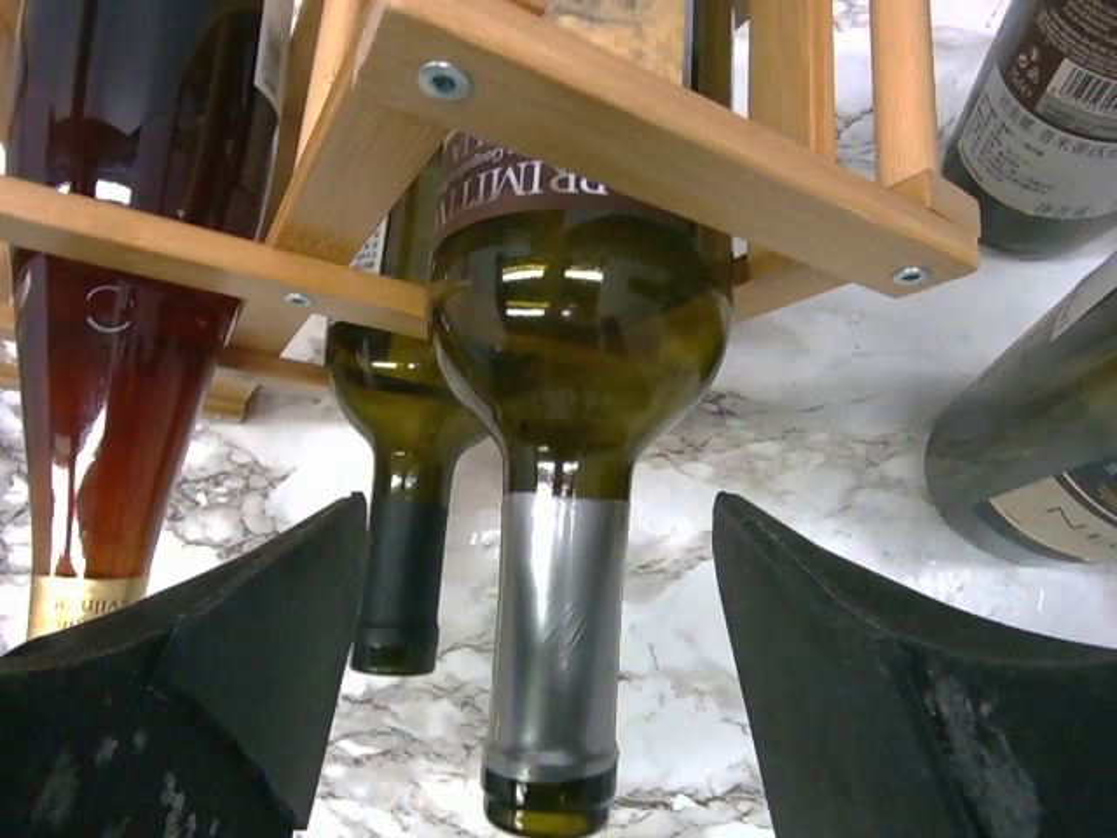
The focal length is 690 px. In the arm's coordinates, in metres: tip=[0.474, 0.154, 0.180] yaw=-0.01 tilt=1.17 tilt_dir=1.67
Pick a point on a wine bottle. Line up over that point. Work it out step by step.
Wine bottle: at (1034, 144)
Spot straight below the gripper: (537, 513)
Offset right in the image ~ 0.149 m
Offset up in the image ~ 0.129 m
Image right, in the arm's axes = (cos(yaw), sin(yaw)) = (cos(-0.01), sin(-0.01)) = (1.000, -0.010)
Image up, in the arm's axes = (-sin(yaw), cos(yaw)) = (0.010, 1.000)
Move = offset right * image right + offset up * image up = 0.149 * (1.000, -0.010) + 0.129 * (0.010, 1.000) = (0.150, 0.128) m
Goal = tip + move = (0.474, 0.154) + (0.150, 0.128) = (0.624, 0.282) m
Length of the move = sqrt(0.150**2 + 0.128**2) = 0.197 m
Lined up before moving (within 0.02 m)? 0.197 >= 0.02, so no
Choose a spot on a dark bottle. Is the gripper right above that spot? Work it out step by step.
Dark bottle: at (393, 393)
Spot straight below the gripper: (537, 513)
Offset right in the image ~ -0.068 m
Offset up in the image ~ 0.051 m
Image right, in the arm's axes = (cos(yaw), sin(yaw)) = (cos(-0.01), sin(-0.01)) = (1.000, -0.010)
Image up, in the arm's axes = (-sin(yaw), cos(yaw)) = (0.010, 1.000)
Move = offset right * image right + offset up * image up = -0.068 * (1.000, -0.010) + 0.051 * (0.010, 1.000) = (-0.067, 0.052) m
Goal = tip + move = (0.474, 0.154) + (-0.067, 0.052) = (0.407, 0.206) m
Length of the move = sqrt((-0.067)**2 + 0.052**2) = 0.085 m
Lined up (within 0.02 m)? 0.085 >= 0.02, so no
